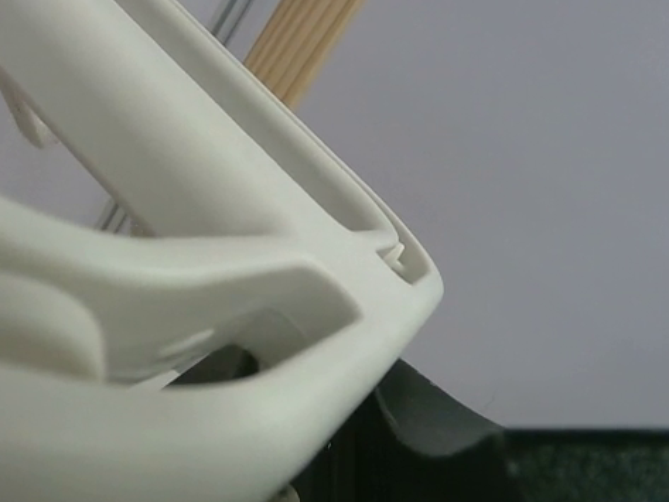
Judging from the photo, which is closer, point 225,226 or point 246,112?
point 225,226

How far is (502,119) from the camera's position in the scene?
0.740 metres

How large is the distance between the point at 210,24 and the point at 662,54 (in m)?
0.597

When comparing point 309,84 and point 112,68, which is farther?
point 309,84

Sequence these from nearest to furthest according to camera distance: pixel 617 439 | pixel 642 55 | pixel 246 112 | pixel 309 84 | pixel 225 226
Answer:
pixel 617 439
pixel 225 226
pixel 246 112
pixel 309 84
pixel 642 55

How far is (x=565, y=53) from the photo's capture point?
0.715 metres

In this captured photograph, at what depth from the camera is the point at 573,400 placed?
773mm

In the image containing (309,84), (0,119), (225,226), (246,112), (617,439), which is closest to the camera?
(617,439)

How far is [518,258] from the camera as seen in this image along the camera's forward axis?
0.760 meters

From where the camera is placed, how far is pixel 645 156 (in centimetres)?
71.4

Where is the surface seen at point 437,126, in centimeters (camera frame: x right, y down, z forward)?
(13.9, -16.8, 75.5)

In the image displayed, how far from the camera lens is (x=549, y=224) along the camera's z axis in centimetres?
74.7

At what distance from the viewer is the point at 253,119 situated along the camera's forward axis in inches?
5.25

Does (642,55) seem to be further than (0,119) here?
Yes

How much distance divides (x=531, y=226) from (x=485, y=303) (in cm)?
12.0

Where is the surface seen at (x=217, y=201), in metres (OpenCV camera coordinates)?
(-0.019, -0.008, 0.088)

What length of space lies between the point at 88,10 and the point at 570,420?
2.706 ft

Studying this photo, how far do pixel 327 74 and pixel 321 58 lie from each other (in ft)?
1.314

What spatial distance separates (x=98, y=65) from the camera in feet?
0.292

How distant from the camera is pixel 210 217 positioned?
0.285ft

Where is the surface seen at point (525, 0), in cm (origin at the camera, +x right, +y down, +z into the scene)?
(24.3, -31.9, 71.5)

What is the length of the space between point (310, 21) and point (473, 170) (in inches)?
16.85
